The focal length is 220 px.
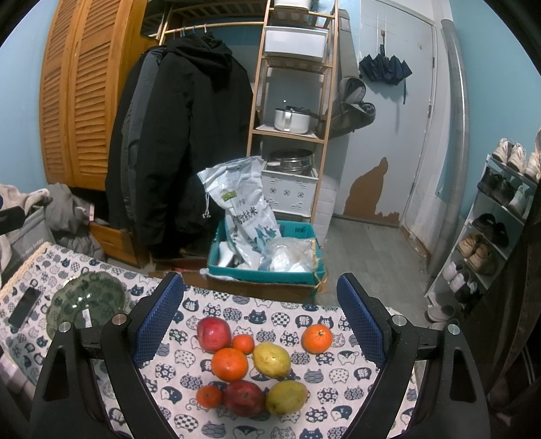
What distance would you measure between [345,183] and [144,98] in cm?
149.2

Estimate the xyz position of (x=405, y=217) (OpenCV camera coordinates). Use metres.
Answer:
(1.219, -0.018, 1.666)

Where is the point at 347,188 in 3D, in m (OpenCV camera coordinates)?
(0.617, -0.246, 1.648)

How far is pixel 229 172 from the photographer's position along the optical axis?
637 mm

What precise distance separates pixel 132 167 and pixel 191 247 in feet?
1.67

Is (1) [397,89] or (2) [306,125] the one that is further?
(1) [397,89]

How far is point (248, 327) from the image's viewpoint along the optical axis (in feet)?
1.39

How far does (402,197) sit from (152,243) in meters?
1.85

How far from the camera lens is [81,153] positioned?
674 mm

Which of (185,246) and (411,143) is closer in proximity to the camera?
(185,246)

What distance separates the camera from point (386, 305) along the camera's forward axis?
3.154ft

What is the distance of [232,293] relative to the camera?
0.65 meters

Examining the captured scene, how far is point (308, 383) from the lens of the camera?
0.32 metres

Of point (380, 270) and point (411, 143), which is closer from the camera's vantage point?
point (380, 270)

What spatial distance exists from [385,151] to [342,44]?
104.0cm

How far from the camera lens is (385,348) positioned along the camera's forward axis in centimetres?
6.2

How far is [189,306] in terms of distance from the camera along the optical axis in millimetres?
435
